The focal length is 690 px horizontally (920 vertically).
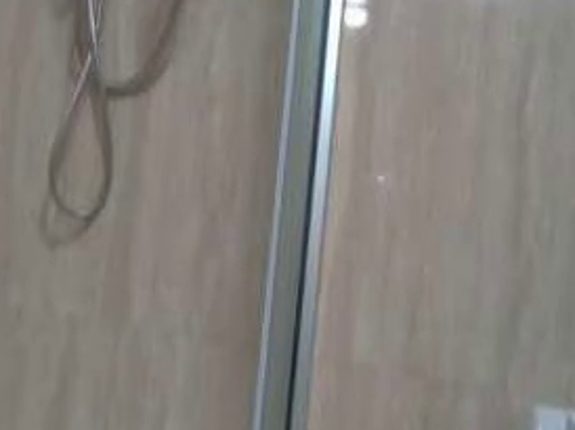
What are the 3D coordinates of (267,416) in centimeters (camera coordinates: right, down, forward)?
(-2.8, 20.2, 90.6)

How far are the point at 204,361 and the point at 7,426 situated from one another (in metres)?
0.414

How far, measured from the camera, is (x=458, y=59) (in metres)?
1.407

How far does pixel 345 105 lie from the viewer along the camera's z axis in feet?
4.483

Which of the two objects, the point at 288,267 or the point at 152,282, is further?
the point at 152,282

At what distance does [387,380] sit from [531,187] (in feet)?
1.296

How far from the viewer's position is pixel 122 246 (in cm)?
135.6

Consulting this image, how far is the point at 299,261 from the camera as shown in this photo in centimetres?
96.2

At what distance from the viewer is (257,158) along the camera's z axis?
138.3 cm

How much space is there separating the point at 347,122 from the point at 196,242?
0.344m

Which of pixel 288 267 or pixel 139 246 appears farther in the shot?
pixel 139 246

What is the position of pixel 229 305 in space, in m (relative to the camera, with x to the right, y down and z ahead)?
(-0.117, 0.134, 1.348)

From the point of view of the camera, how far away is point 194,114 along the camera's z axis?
54.75 inches

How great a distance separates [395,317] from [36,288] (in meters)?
0.717

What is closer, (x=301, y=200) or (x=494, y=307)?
(x=301, y=200)

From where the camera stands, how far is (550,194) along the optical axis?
1383 mm

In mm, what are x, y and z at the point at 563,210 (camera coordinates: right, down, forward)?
(524, -3, 1380)

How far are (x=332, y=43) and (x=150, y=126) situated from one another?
1.562 feet

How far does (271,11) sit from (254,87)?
0.376ft

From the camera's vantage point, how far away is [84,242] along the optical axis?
4.442ft

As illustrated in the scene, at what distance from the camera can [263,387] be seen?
2.936 ft
